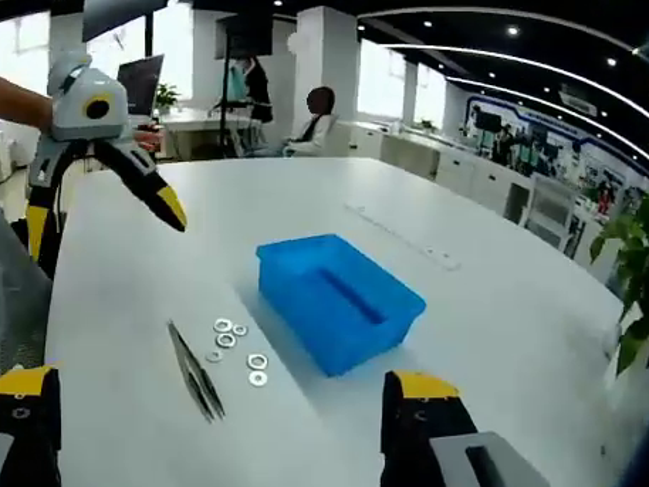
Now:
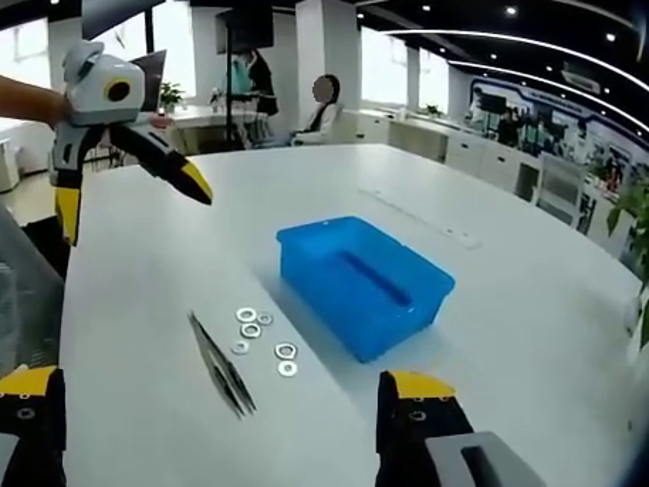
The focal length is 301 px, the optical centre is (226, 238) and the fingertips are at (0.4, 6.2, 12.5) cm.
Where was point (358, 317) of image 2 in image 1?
[330, 333]
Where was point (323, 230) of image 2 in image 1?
[302, 247]
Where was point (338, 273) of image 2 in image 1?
[315, 290]
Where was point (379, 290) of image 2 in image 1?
[355, 308]
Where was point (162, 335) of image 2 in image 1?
[142, 343]
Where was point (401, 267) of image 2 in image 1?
[375, 287]
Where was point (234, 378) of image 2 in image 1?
[206, 385]
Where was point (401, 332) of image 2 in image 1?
[370, 350]
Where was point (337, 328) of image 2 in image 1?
[309, 343]
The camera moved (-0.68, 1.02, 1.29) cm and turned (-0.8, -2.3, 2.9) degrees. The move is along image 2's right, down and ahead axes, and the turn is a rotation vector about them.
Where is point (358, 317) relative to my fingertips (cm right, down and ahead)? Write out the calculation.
Same point in image 1: (330, 333)
Lens distortion: too large to triangulate
Estimated depth ~ 22.0 cm
Right of the camera ~ 10.6 cm
Down from the camera ~ 6.3 cm
From the fingertips = (right, down, depth) - fingertips = (10.6, 6.3, 22.0) - (0.4, 6.2, 12.5) = (10.2, 0.1, 9.5) cm
Would closing now pinch that exact spot? no
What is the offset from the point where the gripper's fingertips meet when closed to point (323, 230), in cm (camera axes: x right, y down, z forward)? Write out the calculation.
Same point in image 1: (302, 247)
Lens distortion: small
With the camera's turn undone = (302, 247) rotated by (0.8, 2.3, -2.9) degrees = (315, 239)
Parallax in y = 239 - 230 = 9 px, too small to triangulate
Estimated depth ~ 34.8 cm
Right of the camera ~ 11.6 cm
Down from the camera ~ -1.0 cm
From the fingertips = (right, down, depth) - fingertips = (11.6, -1.0, 34.8) - (0.4, 6.2, 12.5) = (11.2, -7.2, 22.3) cm
Would closing now pinch that exact spot? no
